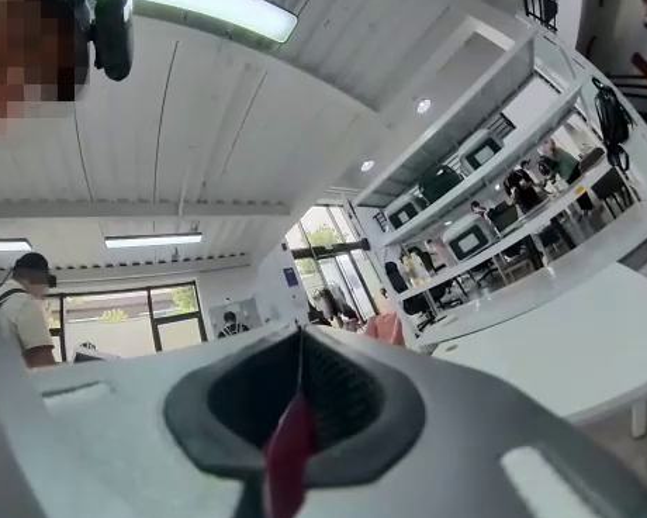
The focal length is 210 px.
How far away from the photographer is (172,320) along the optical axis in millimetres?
3533

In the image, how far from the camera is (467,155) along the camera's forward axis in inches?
48.33

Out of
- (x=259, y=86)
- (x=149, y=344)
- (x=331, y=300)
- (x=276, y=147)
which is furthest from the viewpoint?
(x=331, y=300)

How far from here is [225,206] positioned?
2.687 meters

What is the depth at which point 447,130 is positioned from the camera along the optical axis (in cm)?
127.7

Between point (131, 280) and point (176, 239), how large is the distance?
1.966 m

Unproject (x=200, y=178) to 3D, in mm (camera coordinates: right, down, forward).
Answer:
(-1417, -900, 2086)

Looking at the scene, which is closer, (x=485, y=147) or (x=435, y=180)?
(x=485, y=147)

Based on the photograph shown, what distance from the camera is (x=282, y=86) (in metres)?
1.493

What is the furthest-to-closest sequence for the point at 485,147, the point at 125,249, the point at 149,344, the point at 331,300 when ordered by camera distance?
the point at 331,300, the point at 149,344, the point at 125,249, the point at 485,147

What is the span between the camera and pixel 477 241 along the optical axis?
4.105 feet

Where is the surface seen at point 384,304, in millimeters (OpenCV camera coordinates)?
(1903, 1445, 6648)

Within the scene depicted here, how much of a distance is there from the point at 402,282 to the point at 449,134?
122.8 cm

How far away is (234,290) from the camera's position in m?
4.219

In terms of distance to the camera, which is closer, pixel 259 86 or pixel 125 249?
pixel 259 86

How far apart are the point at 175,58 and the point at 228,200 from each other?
1932 mm

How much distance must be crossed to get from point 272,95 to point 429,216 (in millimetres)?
1689

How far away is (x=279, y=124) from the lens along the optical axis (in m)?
1.884

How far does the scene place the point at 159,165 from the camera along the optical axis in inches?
65.49

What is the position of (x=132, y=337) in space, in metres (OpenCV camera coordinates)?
(-3.336, 1.559, 2.954)

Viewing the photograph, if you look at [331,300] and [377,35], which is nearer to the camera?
[377,35]

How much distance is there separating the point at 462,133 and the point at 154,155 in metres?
2.815

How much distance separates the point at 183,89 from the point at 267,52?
29.10 inches
